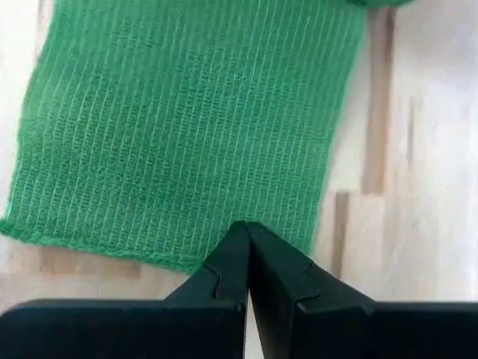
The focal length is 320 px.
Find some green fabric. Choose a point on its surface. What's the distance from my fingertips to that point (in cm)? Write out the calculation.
Where the fingertips would meet: at (249, 238), depth ≈ 11.0 cm
Green fabric: at (184, 98), depth ≈ 10.5 cm
Ahead = object depth - fingertip depth = 10.5 - 11.0 = -0.5 cm
Right of the fingertips ≈ -2.1 cm
Down from the fingertips ≈ -4.7 cm
Straight-line distance = sqrt(ahead^2 + right^2 + down^2) = sqrt((-0.5)^2 + (-2.1)^2 + (-4.7)^2) = 5.2 cm
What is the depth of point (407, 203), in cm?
12.1
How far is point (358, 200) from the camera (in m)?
0.118
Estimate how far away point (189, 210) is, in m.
0.105
